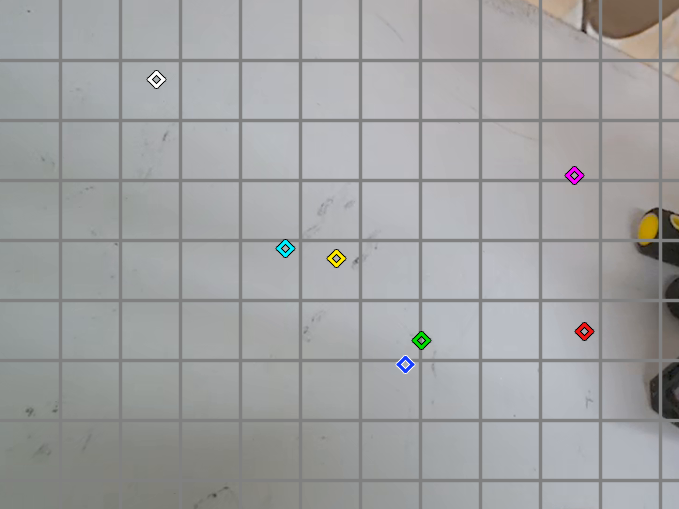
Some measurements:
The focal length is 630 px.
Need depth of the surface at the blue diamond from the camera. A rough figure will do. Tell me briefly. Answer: That's 275 mm.
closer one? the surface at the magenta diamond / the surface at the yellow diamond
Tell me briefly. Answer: The surface at the yellow diamond is closer.
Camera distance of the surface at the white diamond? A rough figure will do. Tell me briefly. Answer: Maybe 329 mm.
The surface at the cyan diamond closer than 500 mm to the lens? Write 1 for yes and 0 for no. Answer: 1
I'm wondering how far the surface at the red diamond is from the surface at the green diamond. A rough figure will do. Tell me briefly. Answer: Looks like 93 mm.
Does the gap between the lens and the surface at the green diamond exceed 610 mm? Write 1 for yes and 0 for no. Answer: 0
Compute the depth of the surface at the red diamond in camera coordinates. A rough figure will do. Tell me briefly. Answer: Depth: 309 mm.
